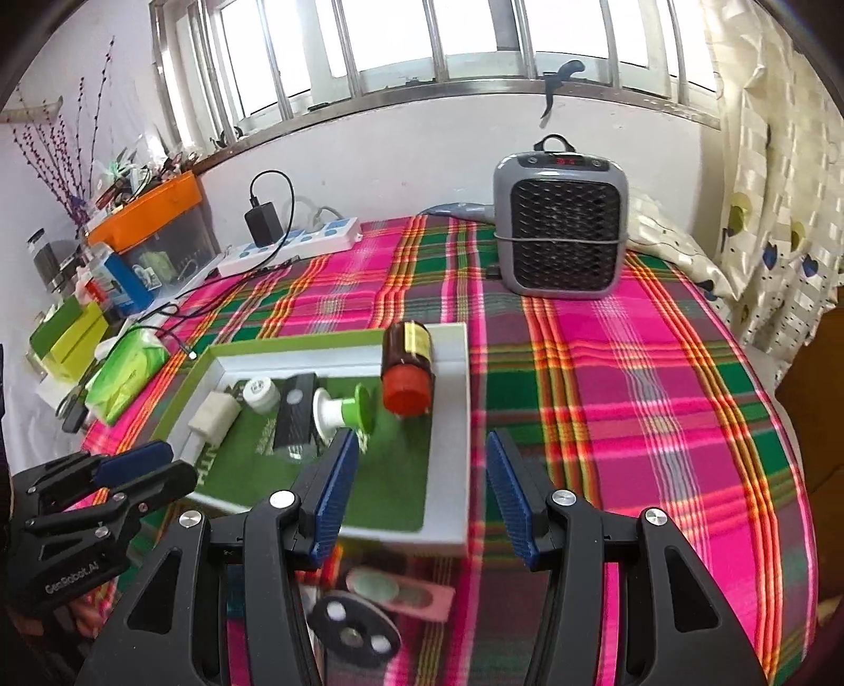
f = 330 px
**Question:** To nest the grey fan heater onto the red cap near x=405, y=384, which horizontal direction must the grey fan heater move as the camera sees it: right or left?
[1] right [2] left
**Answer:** 2

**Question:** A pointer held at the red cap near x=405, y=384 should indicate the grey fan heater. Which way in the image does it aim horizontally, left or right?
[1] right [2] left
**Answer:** 1

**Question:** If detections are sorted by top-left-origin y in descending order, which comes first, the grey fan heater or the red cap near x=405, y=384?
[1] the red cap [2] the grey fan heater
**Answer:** 1

